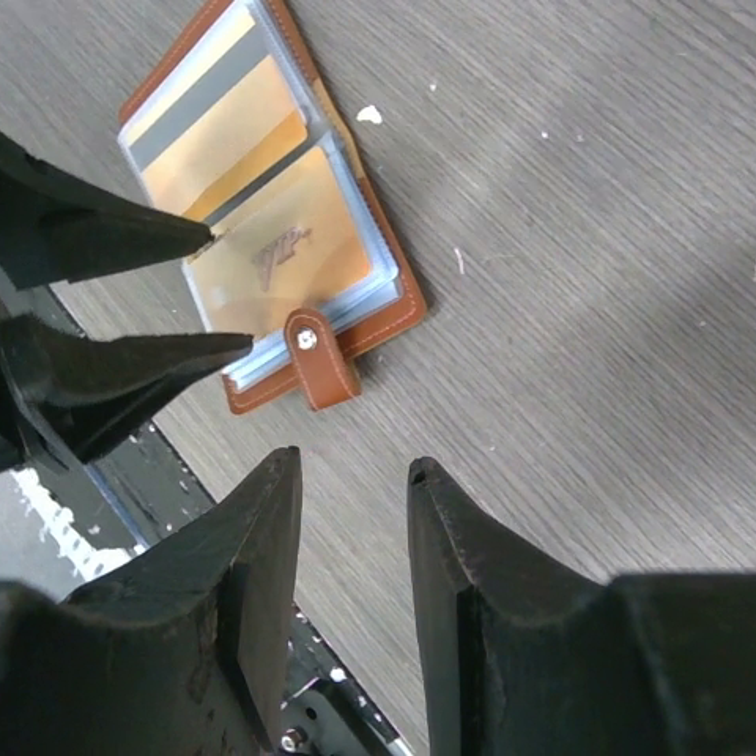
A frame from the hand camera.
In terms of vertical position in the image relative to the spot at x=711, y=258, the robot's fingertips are further down.
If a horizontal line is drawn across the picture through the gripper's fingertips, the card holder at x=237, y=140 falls above it.
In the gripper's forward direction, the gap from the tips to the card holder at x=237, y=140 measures 16.8 centimeters.
